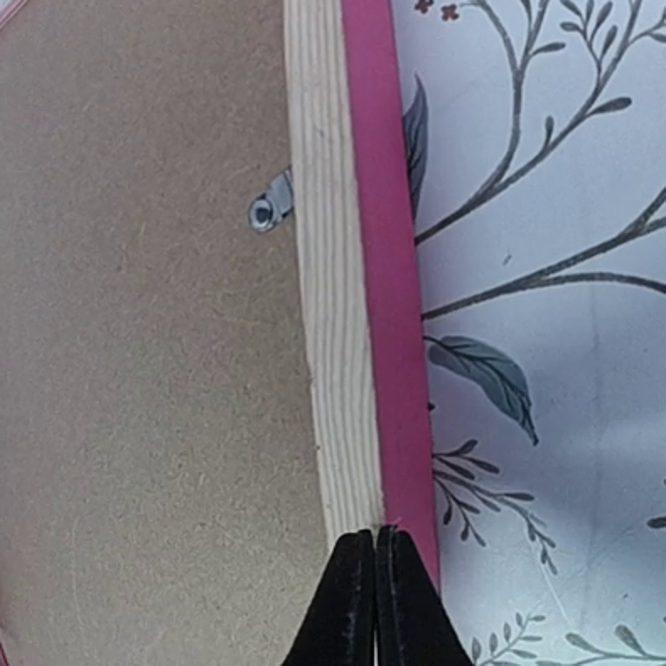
how should the end effector move to reach the small metal clip at pixel (270,208), relative to itself
Answer in cm. Use signs: + is right and down and forward.

[-2.2, -4.4, 5.8]

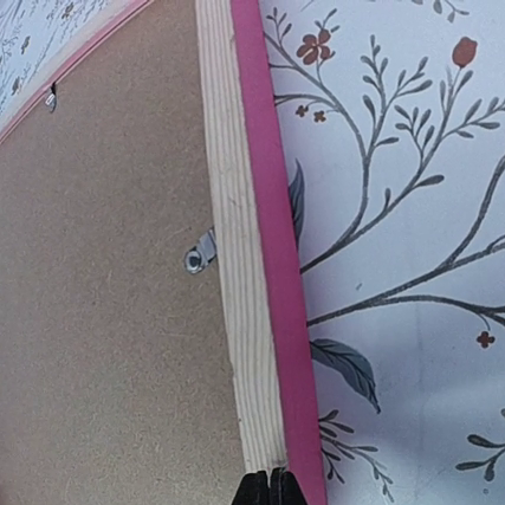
how should the end effector move to reach the small metal clip at pixel (201,254), relative to itself
Answer in cm. Use signs: + is right and down and forward.

[-2.1, -3.9, 6.0]

